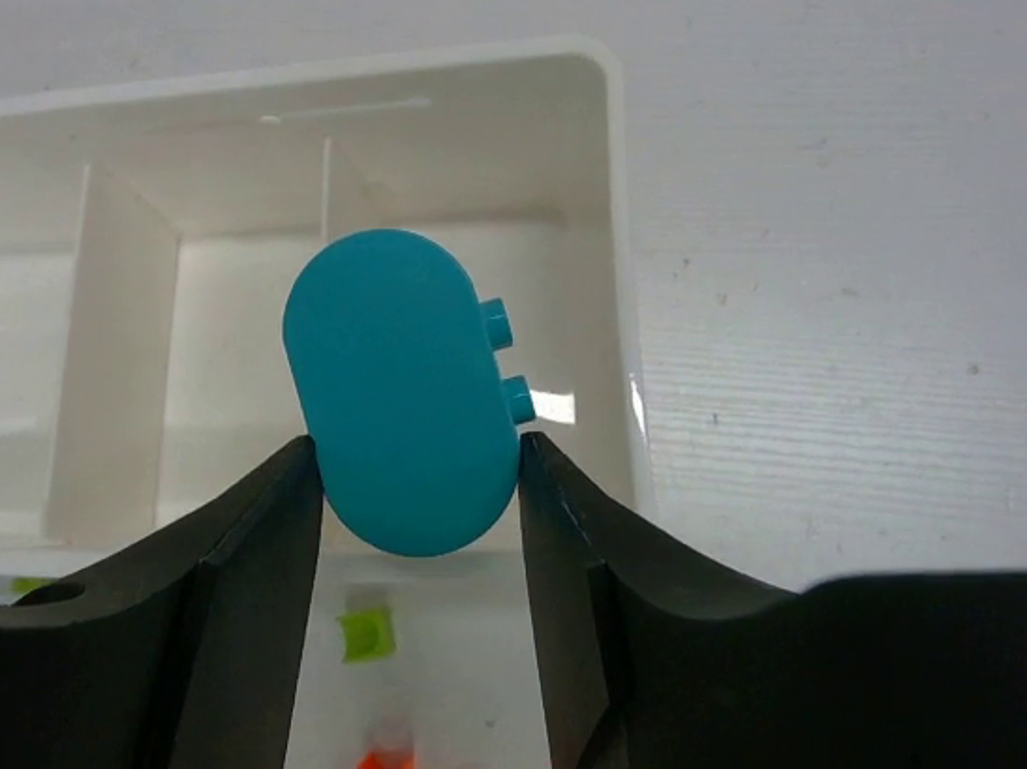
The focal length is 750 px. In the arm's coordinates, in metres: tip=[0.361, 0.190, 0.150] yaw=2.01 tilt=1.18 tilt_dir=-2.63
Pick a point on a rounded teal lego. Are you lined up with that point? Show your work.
Rounded teal lego: at (412, 409)
Spot straight below the gripper: (420, 450)
Offset right in the picture ≈ 0.002 m
Offset up in the picture ≈ 0.006 m
Picture right, in the arm's axes = (cos(yaw), sin(yaw)) = (cos(2.01), sin(2.01)) = (-0.425, 0.905)
Picture up, in the arm's axes = (-sin(yaw), cos(yaw)) = (-0.905, -0.425)
Move = offset right × picture right + offset up × picture up = 0.002 × (-0.425, 0.905) + 0.006 × (-0.905, -0.425) = (-0.006, -0.001) m
New position = tip + move = (0.361, 0.190) + (-0.006, -0.001) = (0.355, 0.189) m
Length of the move = √((-0.006)² + (-0.001)²) = 0.006 m
Lined up (within 0.02 m)? 0.006 < 0.02, so yes
